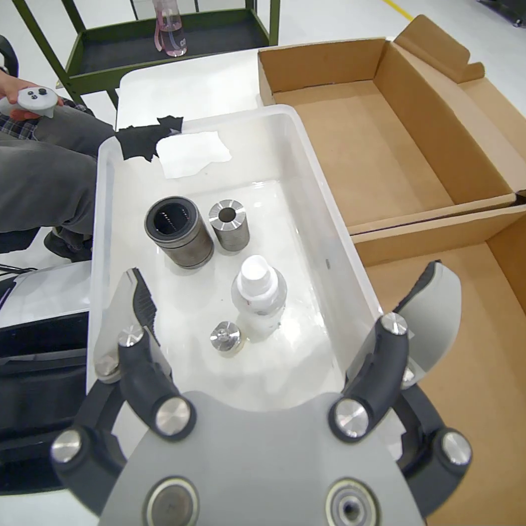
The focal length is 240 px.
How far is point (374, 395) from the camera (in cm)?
6.6
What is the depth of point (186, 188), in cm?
30.4
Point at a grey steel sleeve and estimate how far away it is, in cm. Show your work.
Location: (230, 223)
Opposite edges: (219, 201), (243, 248)
Apparent size = sqrt((243 - 219)^2 + (248 - 201)^2) = 53 px
Real size: about 5.8 cm
Depth = focal length * real size / apparent size = 240 * 5.8 / 53 = 26.3 cm
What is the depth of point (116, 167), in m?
0.241
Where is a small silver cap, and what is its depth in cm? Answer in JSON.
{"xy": [224, 338], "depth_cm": 20.2}
